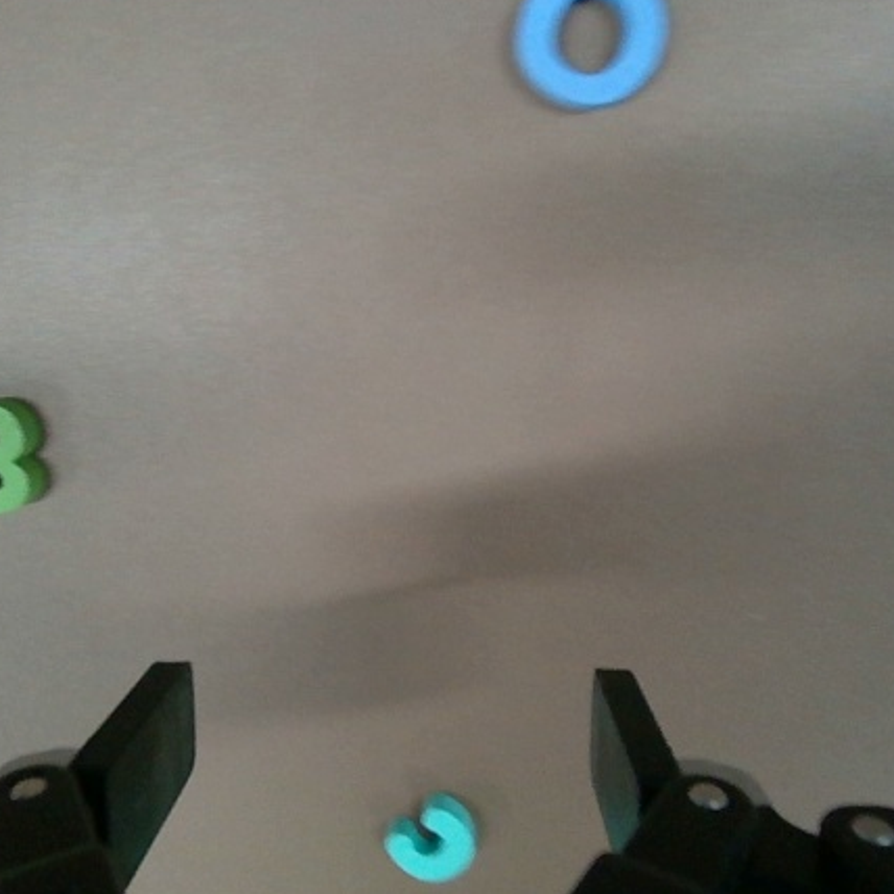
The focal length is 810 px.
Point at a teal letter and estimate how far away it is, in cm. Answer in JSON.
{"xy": [433, 840], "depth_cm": 24.8}
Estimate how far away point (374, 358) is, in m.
0.216
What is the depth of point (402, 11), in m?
0.196
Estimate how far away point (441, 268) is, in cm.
21.0
